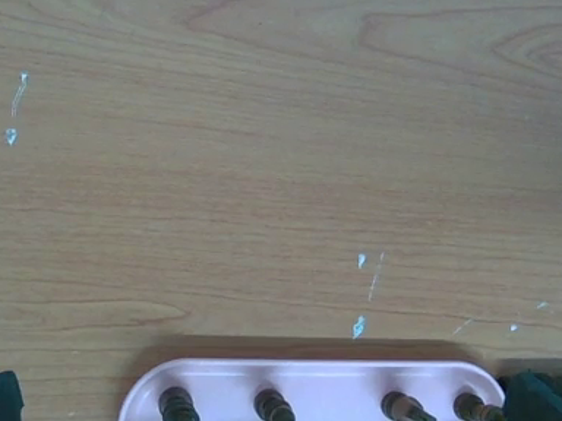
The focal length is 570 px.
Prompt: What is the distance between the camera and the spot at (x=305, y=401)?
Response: ~12.6 inches.

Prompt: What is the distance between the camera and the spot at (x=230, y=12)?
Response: ~13.2 inches.

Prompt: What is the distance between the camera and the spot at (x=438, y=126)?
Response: ~14.2 inches.

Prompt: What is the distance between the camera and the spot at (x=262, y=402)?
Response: ~12.1 inches.

